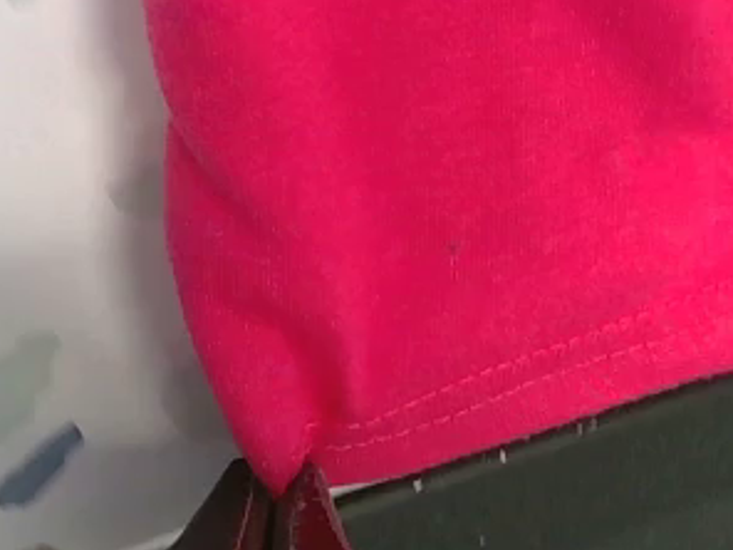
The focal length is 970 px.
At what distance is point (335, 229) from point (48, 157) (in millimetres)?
36

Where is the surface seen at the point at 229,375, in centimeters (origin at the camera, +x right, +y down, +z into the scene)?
(-1.8, 1.3, 12.8)

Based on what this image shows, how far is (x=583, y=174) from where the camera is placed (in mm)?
137

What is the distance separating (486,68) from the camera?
0.12 m

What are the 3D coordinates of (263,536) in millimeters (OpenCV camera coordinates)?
(-12, 30, 108)

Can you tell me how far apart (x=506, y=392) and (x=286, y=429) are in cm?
3.9

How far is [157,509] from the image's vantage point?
0.14 metres

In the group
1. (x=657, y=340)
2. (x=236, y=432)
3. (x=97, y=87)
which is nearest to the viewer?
(x=97, y=87)

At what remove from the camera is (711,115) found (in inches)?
5.41

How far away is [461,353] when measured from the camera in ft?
0.48

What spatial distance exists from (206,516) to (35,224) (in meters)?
0.04

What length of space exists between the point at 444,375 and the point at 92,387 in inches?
2.05

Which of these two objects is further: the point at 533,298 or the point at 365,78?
the point at 533,298

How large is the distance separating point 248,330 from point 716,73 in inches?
2.82

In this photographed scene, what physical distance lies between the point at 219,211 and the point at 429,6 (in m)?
0.04

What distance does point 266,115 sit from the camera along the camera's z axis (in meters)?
0.11

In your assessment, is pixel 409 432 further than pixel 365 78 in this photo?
Yes

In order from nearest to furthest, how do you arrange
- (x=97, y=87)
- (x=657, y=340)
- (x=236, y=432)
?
(x=97, y=87)
(x=236, y=432)
(x=657, y=340)

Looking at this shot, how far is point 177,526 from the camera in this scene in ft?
0.49

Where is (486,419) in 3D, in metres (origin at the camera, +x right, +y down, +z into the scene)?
(0.019, 0.023, 0.155)

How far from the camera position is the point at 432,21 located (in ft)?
0.39

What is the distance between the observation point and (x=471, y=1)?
0.394 ft
